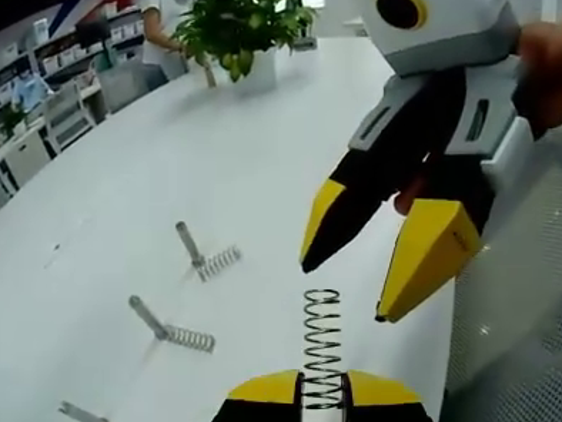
Q: Which is nearer in depth, the spot at [532, 251] or the spot at [161, 235]? Use a full sentence.
A: Depth-wise, of the spot at [532, 251] and the spot at [161, 235], the nearer is the spot at [532, 251].
Q: Checking: how far is the spot at [410, 321] from my camera right now? Use a full sentence.
A: The camera depth at the spot at [410, 321] is 23.3 centimeters.
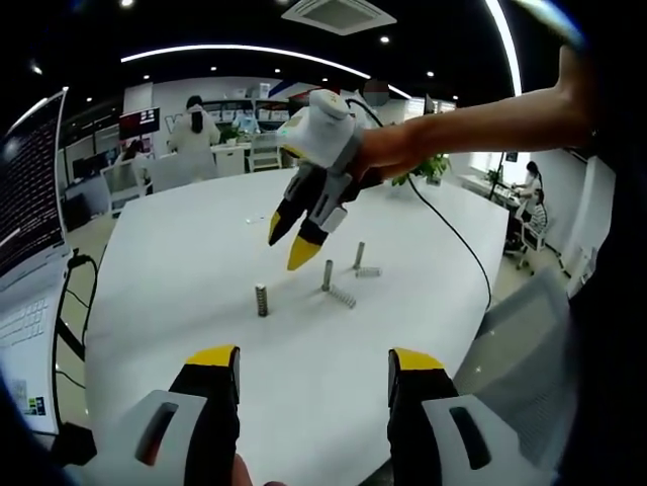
Q: Which is nearer in depth, the spot at [205, 324] or the spot at [490, 168]? Use a full sentence.
A: Depth-wise, of the spot at [205, 324] and the spot at [490, 168], the nearer is the spot at [205, 324].
Q: Checking: how far is the pin at [261, 300] from my camera right now? Use a full sentence.
A: The camera depth at the pin at [261, 300] is 28.7 centimeters.
